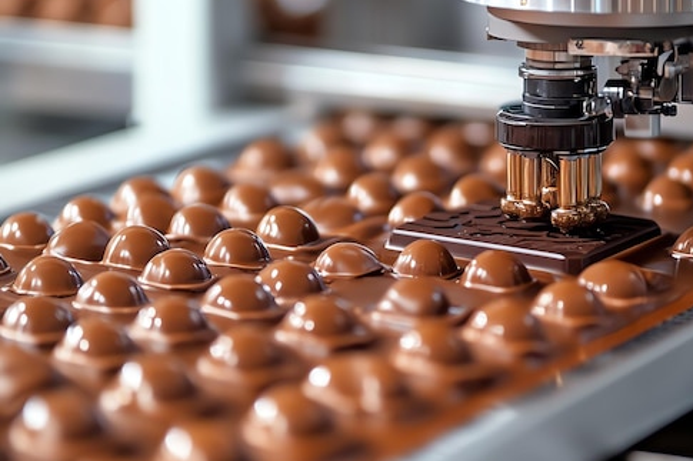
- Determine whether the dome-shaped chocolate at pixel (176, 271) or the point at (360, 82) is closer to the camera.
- the dome-shaped chocolate at pixel (176, 271)
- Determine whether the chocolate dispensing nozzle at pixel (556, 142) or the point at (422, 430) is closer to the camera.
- the point at (422, 430)
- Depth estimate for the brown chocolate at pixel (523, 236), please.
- about 1.024 m
